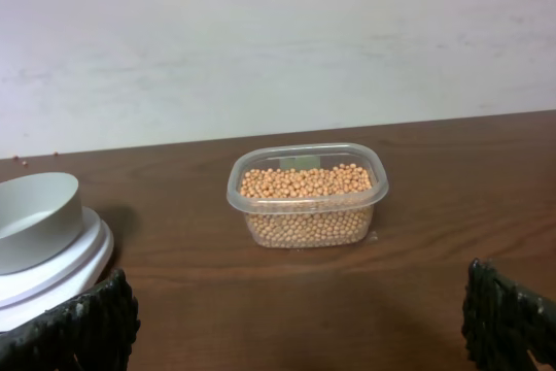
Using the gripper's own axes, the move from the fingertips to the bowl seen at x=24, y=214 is 0.293 m left, 0.109 m down and 0.239 m forward.
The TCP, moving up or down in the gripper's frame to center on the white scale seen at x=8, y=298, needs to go 0.134 m down.
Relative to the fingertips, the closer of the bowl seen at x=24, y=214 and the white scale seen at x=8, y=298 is the white scale.
